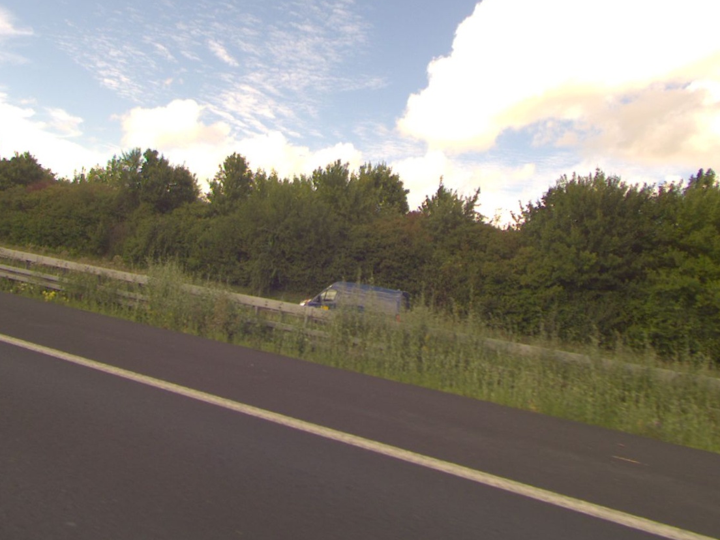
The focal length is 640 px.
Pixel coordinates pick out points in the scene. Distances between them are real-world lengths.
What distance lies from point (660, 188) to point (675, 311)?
7.76m

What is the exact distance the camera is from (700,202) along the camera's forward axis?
39144 millimetres

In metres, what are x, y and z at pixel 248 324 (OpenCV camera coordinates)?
(-2.29, 1.07, 13.00)

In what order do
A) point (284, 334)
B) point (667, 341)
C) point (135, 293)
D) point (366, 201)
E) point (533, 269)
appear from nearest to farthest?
1. point (284, 334)
2. point (135, 293)
3. point (667, 341)
4. point (533, 269)
5. point (366, 201)

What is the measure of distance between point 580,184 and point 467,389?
112 ft

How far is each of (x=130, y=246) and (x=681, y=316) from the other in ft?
126

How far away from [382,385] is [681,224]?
119ft

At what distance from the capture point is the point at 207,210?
5022cm

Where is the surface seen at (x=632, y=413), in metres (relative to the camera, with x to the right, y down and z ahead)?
(3.70, 1.89, 9.11)

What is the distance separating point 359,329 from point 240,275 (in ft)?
114

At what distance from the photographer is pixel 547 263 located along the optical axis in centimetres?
4032

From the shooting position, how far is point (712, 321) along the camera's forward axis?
37971 mm

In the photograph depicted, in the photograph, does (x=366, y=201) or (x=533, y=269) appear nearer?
(x=533, y=269)

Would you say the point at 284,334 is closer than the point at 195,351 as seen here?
No

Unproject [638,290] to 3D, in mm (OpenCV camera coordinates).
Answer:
(16321, 1144, 39297)

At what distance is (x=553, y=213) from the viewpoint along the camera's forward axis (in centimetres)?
4387

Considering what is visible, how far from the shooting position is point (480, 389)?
10.1 meters

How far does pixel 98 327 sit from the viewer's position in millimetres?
10424

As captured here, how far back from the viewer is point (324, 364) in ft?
36.5

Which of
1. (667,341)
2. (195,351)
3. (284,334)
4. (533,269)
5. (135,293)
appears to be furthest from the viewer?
(533,269)

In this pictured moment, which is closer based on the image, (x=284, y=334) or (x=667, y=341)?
(x=284, y=334)

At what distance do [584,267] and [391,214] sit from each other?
17516mm

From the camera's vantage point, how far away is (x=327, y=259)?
4476 cm
